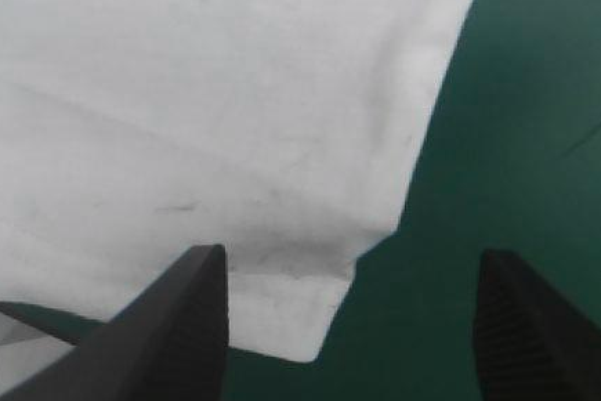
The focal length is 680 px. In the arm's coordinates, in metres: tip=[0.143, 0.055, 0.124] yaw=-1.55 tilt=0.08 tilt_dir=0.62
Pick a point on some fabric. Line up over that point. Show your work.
Fabric: pixel (181, 28)
Where the gripper would land: (359, 190)
Error right in the picture ≈ -0.042 m
Error up in the picture ≈ 0.039 m
Picture right, in the arm's axes = (cos(yaw), sin(yaw)) = (cos(-1.55), sin(-1.55)) = (0.021, -1.000)
Picture up, in the arm's axes = (-sin(yaw), cos(yaw)) = (1.000, 0.021)
Move = error right × picture right + error up × picture up = -0.042 × (0.021, -1.000) + 0.039 × (1.000, 0.021) = (0.038, 0.043) m
Goal = tip + move = (0.143, 0.055) + (0.038, 0.043) = (0.181, 0.098) m
Length of the move = √(0.038² + 0.043²) = 0.057 m
Lined up already (within 0.02 m)? 0.057 ≥ 0.02, so no
